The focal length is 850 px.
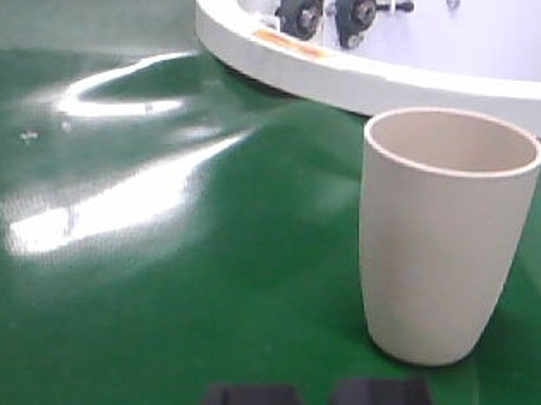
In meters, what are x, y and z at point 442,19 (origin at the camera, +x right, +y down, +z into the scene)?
(0.239, -0.255, 1.179)

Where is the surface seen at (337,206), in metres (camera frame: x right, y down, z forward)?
(0.042, 0.003, 0.528)

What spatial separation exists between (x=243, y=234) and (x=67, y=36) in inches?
16.63

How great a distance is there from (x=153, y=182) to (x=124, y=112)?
12.9 cm

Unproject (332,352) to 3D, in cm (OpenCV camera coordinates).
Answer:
(2.9, 7.0, 38.9)

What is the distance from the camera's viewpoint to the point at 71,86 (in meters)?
0.70

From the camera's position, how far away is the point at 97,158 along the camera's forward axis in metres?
0.57

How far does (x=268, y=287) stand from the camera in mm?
439

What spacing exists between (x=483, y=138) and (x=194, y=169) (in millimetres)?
232

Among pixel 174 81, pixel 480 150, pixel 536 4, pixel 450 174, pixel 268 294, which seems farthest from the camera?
pixel 536 4

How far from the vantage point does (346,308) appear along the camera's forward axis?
423 millimetres

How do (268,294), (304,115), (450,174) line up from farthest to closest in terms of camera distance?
1. (304,115)
2. (268,294)
3. (450,174)

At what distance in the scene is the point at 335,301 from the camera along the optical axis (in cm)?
42.9

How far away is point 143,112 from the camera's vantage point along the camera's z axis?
658 millimetres

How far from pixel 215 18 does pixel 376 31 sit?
0.43m

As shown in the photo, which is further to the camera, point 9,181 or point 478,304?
point 9,181

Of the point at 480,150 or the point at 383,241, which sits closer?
the point at 383,241

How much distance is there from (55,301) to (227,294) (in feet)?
0.27

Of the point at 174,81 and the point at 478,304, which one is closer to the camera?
the point at 478,304

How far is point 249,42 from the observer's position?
71.9cm

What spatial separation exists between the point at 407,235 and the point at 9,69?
488mm

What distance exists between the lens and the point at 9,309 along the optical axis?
40.7 cm

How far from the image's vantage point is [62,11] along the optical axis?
91.9 cm
